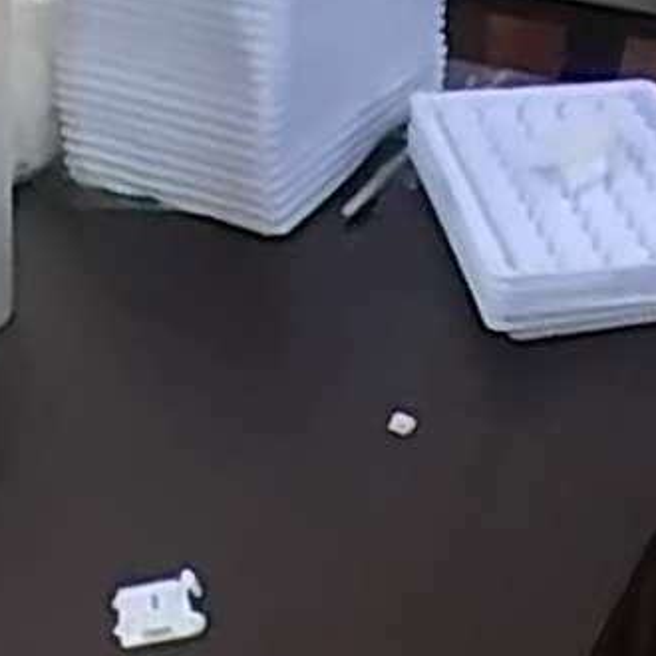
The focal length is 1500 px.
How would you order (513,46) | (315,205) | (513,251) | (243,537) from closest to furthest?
(513,251) → (315,205) → (243,537) → (513,46)

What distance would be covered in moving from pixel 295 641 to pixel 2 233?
0.225 meters

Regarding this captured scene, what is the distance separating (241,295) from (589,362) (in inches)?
4.97

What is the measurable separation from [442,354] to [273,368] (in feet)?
0.209

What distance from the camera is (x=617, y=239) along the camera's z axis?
0.472 meters

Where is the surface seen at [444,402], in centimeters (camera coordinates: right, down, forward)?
(4.2, 2.7, 54.0)

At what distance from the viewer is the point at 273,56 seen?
0.487 meters

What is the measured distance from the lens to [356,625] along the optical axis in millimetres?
603

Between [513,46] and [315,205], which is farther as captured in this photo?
[513,46]

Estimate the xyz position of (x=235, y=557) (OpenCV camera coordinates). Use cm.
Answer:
(-3.6, 9.1, 59.5)

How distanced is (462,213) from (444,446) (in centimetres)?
10.5

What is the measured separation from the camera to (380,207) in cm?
54.7

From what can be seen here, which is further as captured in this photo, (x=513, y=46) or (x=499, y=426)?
(x=513, y=46)

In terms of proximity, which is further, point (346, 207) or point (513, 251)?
point (346, 207)

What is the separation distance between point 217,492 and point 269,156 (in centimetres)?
14.5

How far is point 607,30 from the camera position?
2.314 feet

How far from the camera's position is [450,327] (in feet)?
1.739

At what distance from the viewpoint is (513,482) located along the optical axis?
0.554 meters

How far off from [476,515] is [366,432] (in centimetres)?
5.4

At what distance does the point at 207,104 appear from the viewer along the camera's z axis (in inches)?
20.22

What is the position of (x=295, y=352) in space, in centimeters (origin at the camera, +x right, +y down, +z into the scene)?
(-1.2, 0.9, 54.7)

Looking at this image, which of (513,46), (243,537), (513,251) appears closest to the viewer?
(513,251)

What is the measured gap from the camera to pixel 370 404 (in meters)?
0.551
